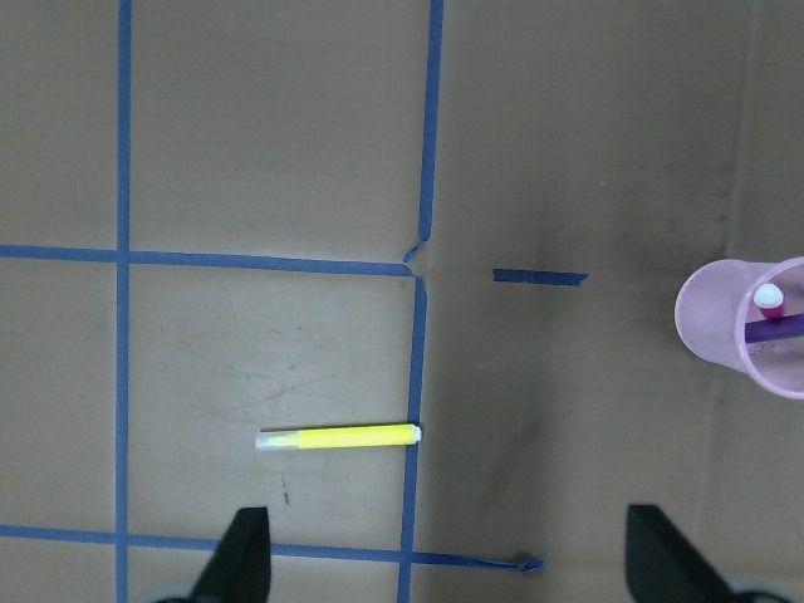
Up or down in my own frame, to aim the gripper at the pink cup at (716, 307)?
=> up
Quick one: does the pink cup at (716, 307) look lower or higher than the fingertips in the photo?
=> higher
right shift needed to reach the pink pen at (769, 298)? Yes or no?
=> yes
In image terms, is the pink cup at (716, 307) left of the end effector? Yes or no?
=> no
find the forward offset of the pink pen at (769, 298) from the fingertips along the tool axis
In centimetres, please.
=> 18.9 centimetres
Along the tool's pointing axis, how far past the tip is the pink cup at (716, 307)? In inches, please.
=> 9.3 inches
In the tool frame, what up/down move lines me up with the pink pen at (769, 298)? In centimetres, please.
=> up 4.1 centimetres
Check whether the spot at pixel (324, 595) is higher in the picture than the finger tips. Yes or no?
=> no
